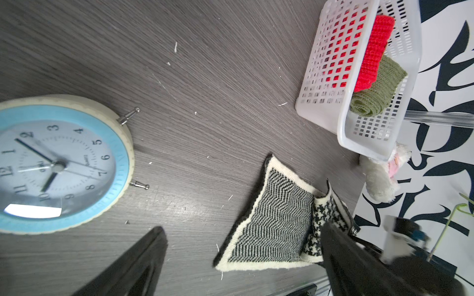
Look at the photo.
- tell me up or down in the wrist image to point at the clock at pixel (68, 158)
= up
- Would the gripper have to move left or right to meet the clock at pixel (68, 158)?
= left
- Is the clock at pixel (68, 158) still farther away than 0.02 meters along the line the tool tip is pointing? Write 1 for yes and 0 for no.
= 1
